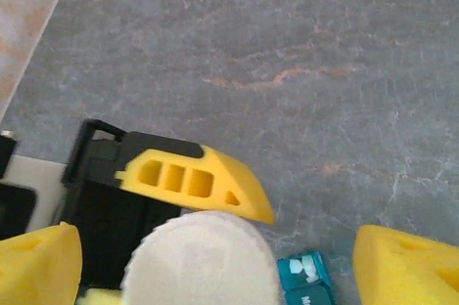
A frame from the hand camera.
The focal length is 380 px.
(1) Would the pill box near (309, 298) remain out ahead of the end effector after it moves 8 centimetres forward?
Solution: Yes
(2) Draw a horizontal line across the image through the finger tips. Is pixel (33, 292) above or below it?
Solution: Below
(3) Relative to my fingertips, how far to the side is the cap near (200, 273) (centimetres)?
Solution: 0.5 centimetres to the left
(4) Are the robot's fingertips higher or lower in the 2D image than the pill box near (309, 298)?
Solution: Higher
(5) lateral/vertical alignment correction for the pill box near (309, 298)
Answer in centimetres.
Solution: 8.3 centimetres to the right / 23.7 centimetres down
